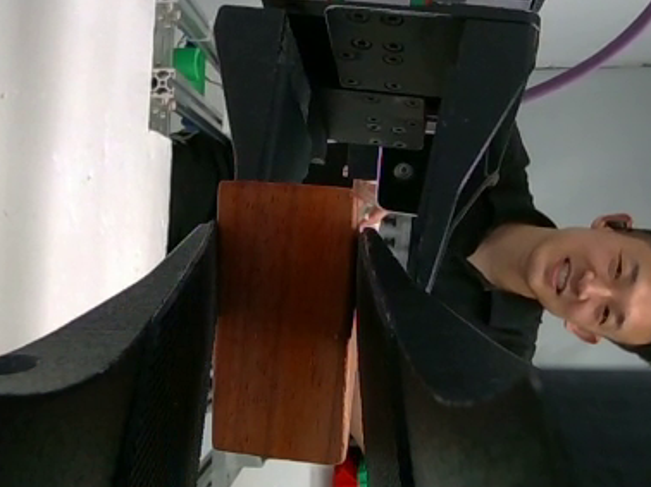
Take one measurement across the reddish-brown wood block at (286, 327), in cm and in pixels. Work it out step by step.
Actual span ≈ 5.6 cm
Opposite edges: (282, 458), (291, 184)
Span in pixels = √((291 - 282)² + (458 - 184)²) = 274 px
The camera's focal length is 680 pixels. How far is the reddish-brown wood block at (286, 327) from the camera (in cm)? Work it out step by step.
Depth = focal length × actual span / span in pixels = 680 × 5.6 / 274 = 13.9 cm
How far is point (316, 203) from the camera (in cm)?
13.5
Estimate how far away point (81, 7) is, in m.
0.622
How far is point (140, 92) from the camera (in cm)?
75.6
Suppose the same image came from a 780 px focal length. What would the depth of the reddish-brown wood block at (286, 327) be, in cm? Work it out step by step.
Depth = focal length × actual span / span in pixels = 780 × 5.6 / 274 = 15.9 cm
